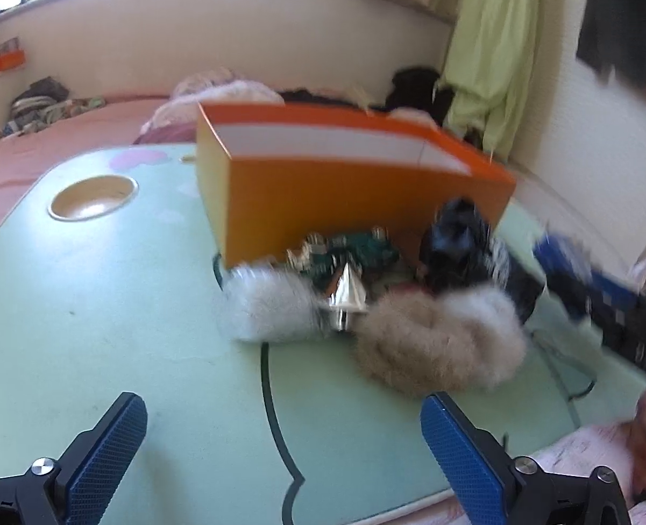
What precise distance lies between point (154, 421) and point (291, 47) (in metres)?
1.38

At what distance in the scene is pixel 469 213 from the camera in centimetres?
17.9

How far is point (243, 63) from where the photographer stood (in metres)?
1.12

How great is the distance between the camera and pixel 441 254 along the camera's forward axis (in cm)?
16.5

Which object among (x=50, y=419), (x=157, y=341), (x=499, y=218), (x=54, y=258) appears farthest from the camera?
(x=499, y=218)

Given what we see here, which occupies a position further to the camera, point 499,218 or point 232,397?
point 499,218

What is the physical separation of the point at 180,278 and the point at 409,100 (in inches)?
50.42

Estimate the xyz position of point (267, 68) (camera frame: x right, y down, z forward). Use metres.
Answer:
(-0.195, -0.783, 1.158)

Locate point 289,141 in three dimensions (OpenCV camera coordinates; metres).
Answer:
(-0.026, -0.103, 0.269)

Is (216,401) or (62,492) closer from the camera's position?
(62,492)

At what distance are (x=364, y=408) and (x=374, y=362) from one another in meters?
0.02

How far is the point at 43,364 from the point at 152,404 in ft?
0.20

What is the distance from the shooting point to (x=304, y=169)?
0.515 feet

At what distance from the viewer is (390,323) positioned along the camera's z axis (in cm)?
13.4

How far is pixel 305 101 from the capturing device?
85.8cm

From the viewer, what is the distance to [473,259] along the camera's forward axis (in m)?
0.16

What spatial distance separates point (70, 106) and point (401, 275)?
1375mm

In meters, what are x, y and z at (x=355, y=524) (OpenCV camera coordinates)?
(0.015, 0.091, 0.090)

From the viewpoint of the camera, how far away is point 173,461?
0.09 meters

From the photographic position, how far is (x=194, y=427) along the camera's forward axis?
107mm

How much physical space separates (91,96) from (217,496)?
1.48 m

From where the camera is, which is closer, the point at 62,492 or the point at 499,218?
the point at 62,492

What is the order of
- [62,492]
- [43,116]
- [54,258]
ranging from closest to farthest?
1. [62,492]
2. [54,258]
3. [43,116]
